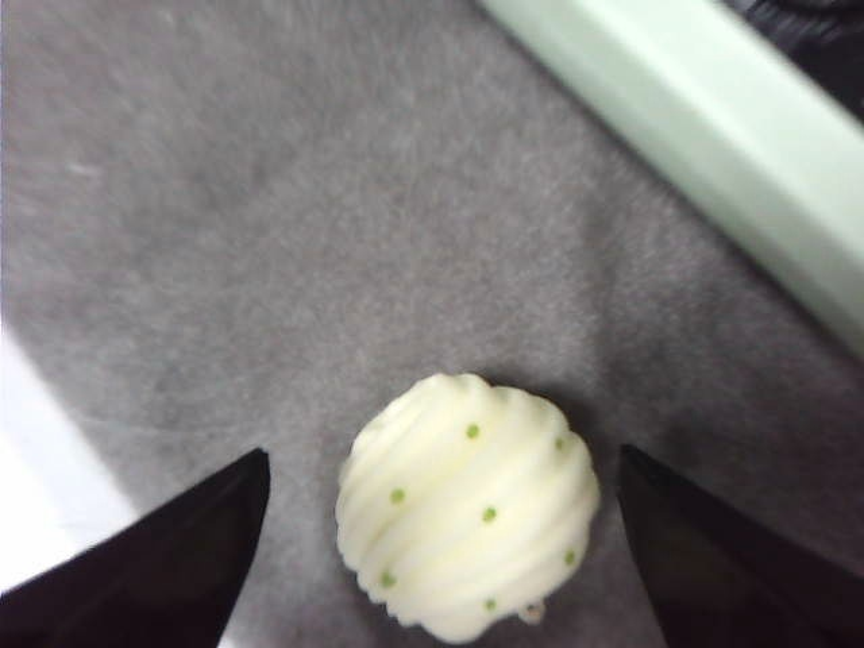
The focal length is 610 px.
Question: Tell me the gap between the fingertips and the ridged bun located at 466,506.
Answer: approx. 1.0 cm

